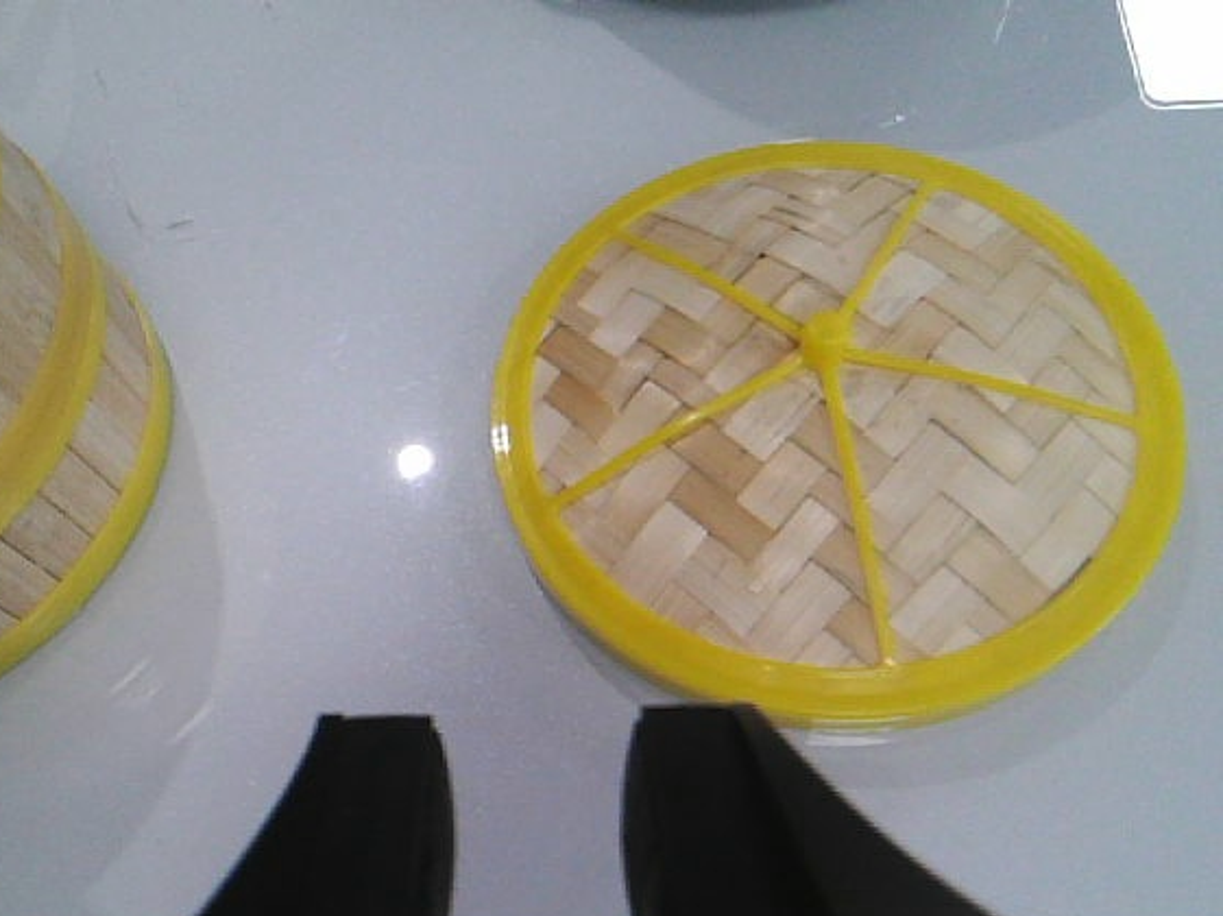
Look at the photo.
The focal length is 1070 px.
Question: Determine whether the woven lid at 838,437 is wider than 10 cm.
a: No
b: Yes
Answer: b

